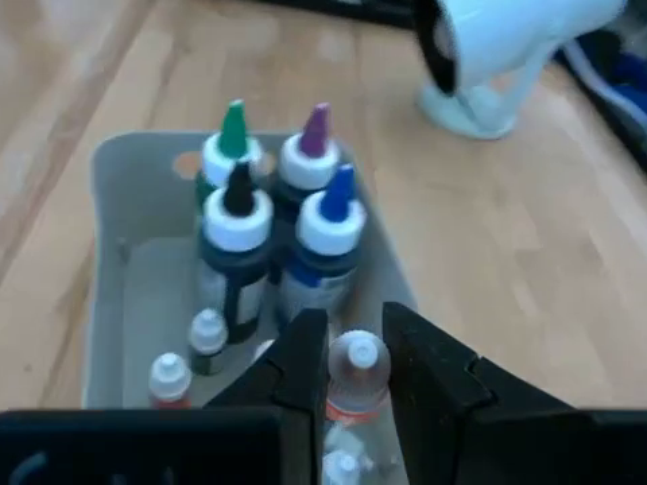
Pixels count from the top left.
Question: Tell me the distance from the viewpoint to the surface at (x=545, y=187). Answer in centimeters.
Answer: 40.7 cm from the camera.

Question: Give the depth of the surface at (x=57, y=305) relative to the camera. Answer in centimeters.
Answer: Maybe 23.9 cm.

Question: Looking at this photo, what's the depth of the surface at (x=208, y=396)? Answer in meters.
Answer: It's about 0.223 m away.

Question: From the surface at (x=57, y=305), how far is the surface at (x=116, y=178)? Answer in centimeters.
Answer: Looks like 8.0 cm.

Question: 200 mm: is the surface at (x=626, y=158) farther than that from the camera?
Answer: yes

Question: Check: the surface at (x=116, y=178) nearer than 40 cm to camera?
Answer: yes

